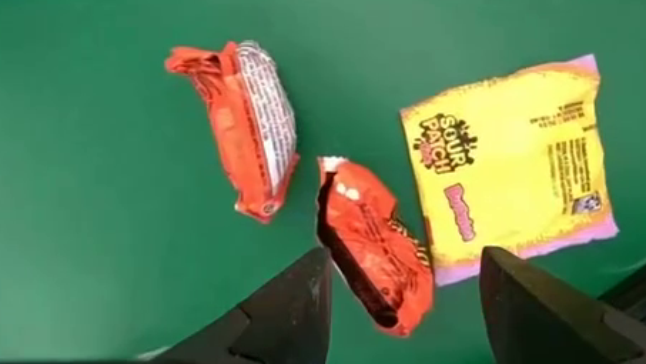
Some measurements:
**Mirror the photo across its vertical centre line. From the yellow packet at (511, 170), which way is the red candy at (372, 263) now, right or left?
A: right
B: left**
A: right

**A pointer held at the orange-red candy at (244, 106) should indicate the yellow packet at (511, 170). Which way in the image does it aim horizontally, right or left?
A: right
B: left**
A: right

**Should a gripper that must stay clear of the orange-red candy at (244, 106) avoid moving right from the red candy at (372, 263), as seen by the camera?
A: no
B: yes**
A: no

